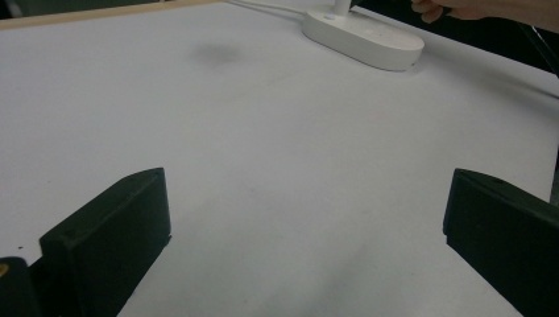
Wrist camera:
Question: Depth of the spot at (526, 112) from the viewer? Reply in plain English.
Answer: Seen from the camera, the spot at (526, 112) lies at a depth of 343 millimeters.

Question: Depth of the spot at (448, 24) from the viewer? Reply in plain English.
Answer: Seen from the camera, the spot at (448, 24) lies at a depth of 544 millimeters.

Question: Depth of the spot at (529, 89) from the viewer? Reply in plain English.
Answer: Seen from the camera, the spot at (529, 89) lies at a depth of 393 millimeters.

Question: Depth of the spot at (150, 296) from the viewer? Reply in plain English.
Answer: Seen from the camera, the spot at (150, 296) lies at a depth of 141 millimeters.

